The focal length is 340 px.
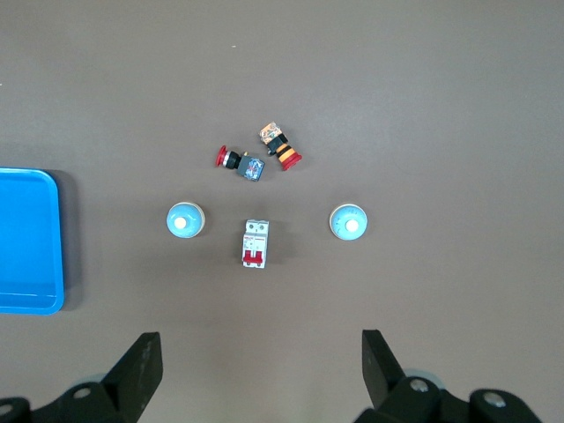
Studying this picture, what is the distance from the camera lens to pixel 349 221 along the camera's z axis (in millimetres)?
561

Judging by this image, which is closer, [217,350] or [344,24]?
[344,24]

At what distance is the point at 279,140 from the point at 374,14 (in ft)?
0.84

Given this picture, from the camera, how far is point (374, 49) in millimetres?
555

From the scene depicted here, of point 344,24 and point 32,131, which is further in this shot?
point 32,131

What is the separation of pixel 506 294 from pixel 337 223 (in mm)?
344

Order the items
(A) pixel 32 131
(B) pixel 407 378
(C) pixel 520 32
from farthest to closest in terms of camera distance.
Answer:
(A) pixel 32 131
(C) pixel 520 32
(B) pixel 407 378

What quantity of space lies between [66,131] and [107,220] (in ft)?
0.56

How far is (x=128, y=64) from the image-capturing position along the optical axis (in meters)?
0.57

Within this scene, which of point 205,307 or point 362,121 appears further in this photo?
point 205,307

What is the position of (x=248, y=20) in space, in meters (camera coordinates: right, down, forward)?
(-0.057, -0.314, 0.554)

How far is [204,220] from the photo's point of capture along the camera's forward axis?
601mm

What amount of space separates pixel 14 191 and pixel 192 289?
36.2 centimetres

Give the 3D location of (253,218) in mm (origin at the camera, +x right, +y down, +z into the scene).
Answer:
(-54, 11, 606)

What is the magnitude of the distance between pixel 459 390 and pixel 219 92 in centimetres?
70.7

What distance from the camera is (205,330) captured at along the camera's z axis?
0.64 meters

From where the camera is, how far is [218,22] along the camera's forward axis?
555mm

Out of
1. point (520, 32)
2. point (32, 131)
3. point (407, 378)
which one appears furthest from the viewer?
point (32, 131)

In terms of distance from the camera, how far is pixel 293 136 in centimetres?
58.2

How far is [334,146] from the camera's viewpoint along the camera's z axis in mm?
583

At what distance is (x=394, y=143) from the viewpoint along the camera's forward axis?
1.899ft

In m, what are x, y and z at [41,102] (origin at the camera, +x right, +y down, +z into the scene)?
(-0.418, -0.190, 0.583)

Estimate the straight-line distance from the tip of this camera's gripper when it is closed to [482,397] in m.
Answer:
0.10

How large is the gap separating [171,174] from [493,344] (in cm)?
66.8

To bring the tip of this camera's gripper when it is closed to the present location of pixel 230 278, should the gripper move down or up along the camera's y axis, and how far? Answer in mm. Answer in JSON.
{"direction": "down", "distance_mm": 59}

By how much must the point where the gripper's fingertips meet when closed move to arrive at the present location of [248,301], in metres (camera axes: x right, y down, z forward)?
(-0.056, 0.105, 0.467)

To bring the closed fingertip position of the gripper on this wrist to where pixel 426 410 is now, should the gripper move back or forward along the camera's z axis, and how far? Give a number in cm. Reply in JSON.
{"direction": "back", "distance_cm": 7.0}
